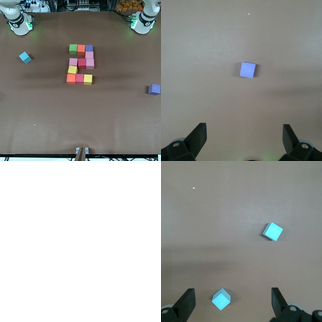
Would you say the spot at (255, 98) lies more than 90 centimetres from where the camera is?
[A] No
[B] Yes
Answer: A
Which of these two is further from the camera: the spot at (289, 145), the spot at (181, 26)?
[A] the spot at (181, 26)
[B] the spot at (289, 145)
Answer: A
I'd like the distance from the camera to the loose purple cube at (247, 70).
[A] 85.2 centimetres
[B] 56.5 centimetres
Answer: B
